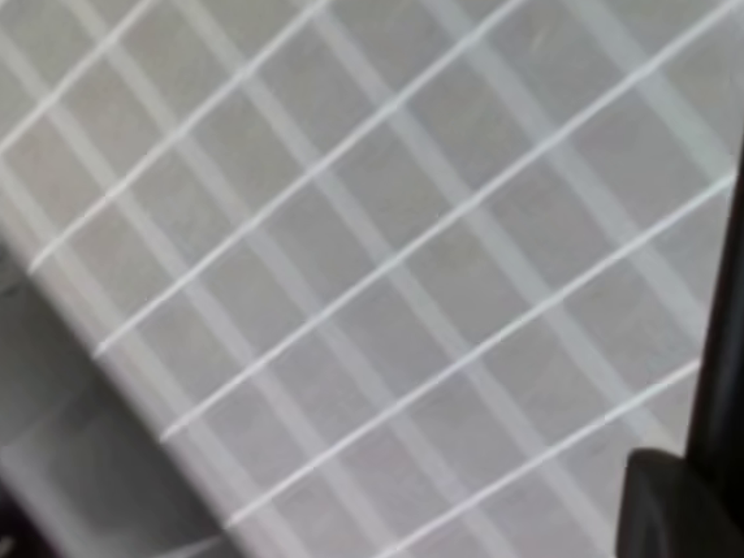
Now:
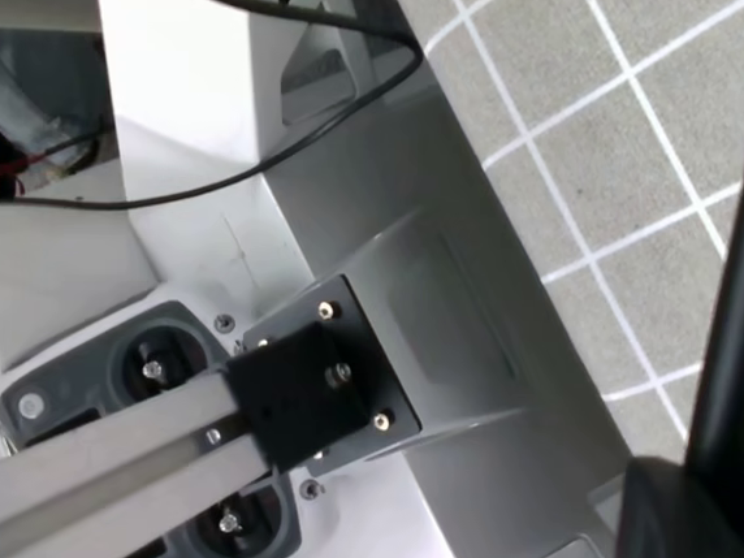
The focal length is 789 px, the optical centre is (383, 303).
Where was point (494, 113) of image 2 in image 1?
[96, 312]
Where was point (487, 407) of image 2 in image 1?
[172, 548]
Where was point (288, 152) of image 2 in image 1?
out of view
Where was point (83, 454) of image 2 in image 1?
out of view
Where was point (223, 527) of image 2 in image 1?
out of view
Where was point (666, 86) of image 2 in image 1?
[215, 283]
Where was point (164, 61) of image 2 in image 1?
out of view
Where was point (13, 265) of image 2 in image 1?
out of view
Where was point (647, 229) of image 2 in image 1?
[224, 389]
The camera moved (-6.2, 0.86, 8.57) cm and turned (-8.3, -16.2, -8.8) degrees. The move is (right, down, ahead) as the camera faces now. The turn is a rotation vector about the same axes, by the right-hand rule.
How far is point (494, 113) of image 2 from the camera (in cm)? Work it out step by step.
In image 1: (96, 312)
Lens distortion: small
Corrected for the turn = (96, 312) rotated by (8.3, 16.2, 8.8) degrees = (339, 174)
Shift in x = 339 - 494 = -155 px
Pixels from centre = 339 - 383 = -44 px
Depth = (focal length * move right - pixels from centre * move ahead) / shift = (789 * (-6.2) - (-44) * 8.57) / (-155) = (-4891.8 - (-377.08)) / (-155) = -4514.72 / (-155) = 29.1 cm
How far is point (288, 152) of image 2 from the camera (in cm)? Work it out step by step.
In image 1: out of view, so can't triangulate
Estimated depth ≈ 50.1 cm
